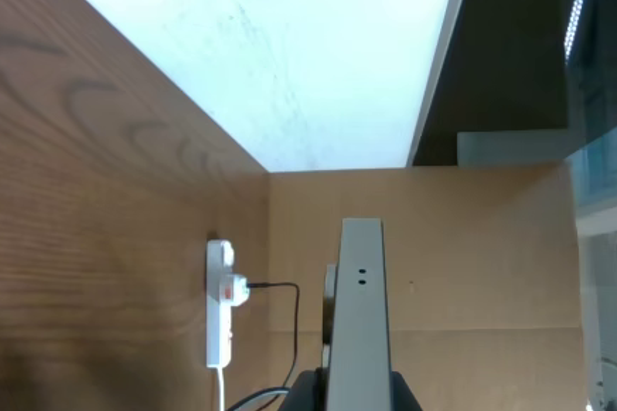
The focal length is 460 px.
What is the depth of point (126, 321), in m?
0.509
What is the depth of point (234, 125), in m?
0.829
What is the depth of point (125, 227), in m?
0.510
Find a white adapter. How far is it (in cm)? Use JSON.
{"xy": [228, 284], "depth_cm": 73.7}
